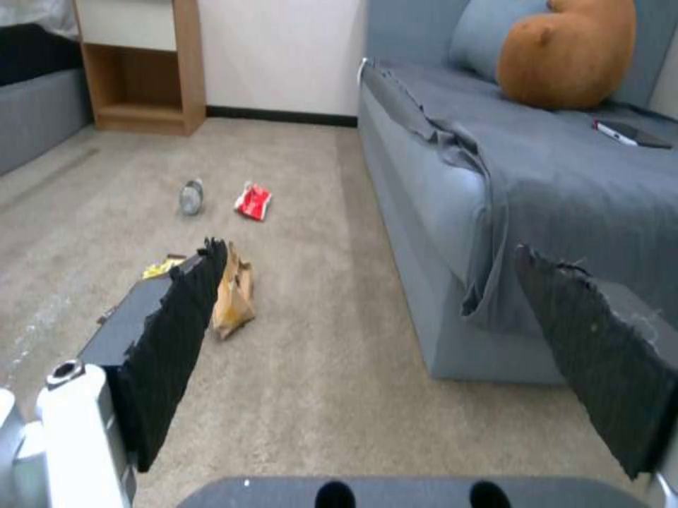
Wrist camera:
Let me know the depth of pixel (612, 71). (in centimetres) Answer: 86 centimetres
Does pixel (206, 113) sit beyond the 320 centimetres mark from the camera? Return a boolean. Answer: false
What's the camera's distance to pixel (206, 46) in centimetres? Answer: 173 centimetres
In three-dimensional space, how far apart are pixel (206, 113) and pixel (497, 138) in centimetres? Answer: 167 centimetres
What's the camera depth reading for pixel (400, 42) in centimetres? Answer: 161 centimetres
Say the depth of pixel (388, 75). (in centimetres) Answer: 109 centimetres
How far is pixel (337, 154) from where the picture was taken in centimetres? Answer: 156 centimetres
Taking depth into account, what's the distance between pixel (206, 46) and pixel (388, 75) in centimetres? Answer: 111 centimetres
